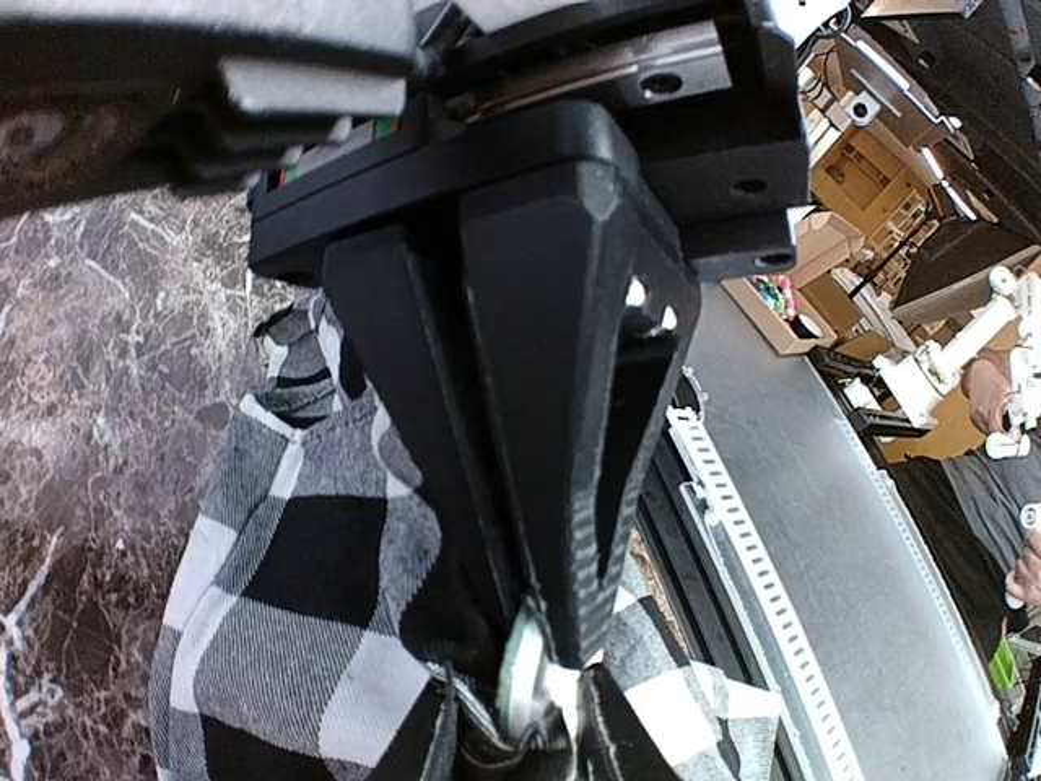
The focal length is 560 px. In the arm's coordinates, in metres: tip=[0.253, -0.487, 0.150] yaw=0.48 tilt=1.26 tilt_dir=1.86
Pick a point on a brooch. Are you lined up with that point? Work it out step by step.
Brooch: at (522, 680)
Spot straight below the gripper: (519, 689)
Error right in the image ≈ -0.006 m
Error up in the image ≈ -0.003 m
Image right, in the arm's axes = (cos(yaw), sin(yaw)) = (cos(0.48), sin(0.48)) = (0.887, 0.462)
Image up, in the arm's axes = (-sin(yaw), cos(yaw)) = (-0.462, 0.887)
Move = error right × image right + error up × image up = -0.006 × (0.887, 0.462) + (-0.003) × (-0.462, 0.887) = (-0.004, -0.005) m
Goal = tip + move = (0.253, -0.487) + (-0.004, -0.005) = (0.249, -0.492) m
Length of the move = √((-0.004)² + (-0.005)²) = 0.006 m
Lined up (within 0.02 m)? 0.006 < 0.02, so yes
